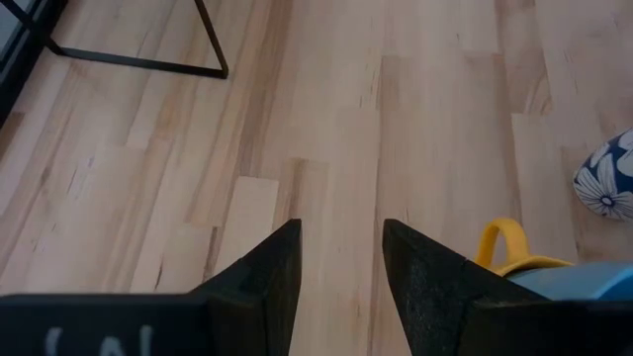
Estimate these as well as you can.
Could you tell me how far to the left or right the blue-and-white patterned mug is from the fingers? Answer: Close to 23.5 centimetres right.
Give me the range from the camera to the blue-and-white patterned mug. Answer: Somewhere near 27.3 centimetres.
